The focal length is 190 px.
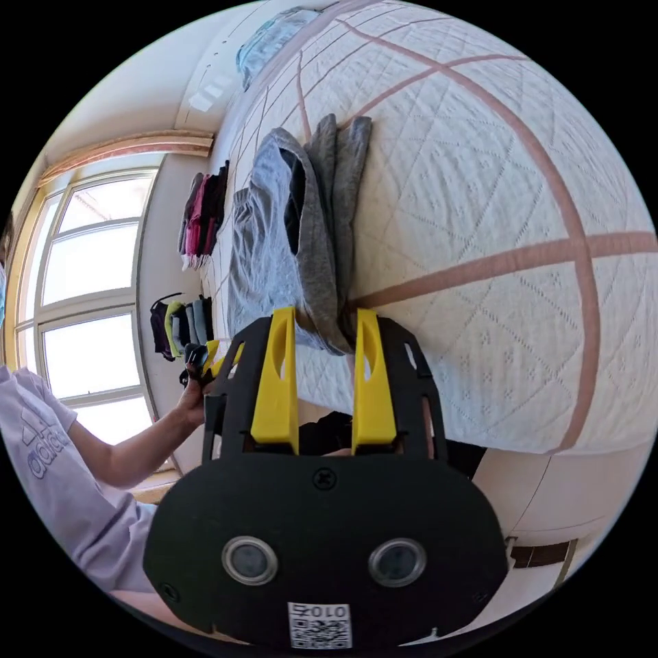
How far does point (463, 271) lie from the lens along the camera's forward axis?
101mm

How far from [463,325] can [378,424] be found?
3.58 inches

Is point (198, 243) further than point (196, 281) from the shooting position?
No

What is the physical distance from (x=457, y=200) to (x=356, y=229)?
0.090 metres

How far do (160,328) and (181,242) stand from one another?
1.559 ft

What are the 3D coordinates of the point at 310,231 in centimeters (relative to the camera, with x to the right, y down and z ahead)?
(-1.6, -8.9, 14.8)

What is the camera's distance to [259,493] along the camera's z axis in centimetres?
4.0

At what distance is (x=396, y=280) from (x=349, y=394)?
134 millimetres

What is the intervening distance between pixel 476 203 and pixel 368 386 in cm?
12.9

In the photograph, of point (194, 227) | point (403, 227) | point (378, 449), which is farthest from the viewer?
point (194, 227)

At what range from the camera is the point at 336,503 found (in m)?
0.040

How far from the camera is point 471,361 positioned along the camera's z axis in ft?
0.348

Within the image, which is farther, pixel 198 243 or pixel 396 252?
pixel 198 243

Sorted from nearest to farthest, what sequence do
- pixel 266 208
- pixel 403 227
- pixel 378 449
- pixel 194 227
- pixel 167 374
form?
1. pixel 378 449
2. pixel 403 227
3. pixel 266 208
4. pixel 194 227
5. pixel 167 374

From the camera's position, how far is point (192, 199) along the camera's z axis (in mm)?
536

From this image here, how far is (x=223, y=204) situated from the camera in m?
0.586

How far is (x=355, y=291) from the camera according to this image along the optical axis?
172mm

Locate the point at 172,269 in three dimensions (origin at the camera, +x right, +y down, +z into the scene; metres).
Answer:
(-1.260, -0.541, 1.169)

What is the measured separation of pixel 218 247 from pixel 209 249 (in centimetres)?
19.4

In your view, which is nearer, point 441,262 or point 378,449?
point 378,449

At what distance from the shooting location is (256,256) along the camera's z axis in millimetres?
289

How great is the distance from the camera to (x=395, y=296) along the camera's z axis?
0.143 metres

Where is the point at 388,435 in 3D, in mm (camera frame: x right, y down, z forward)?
(21, 35, 61)
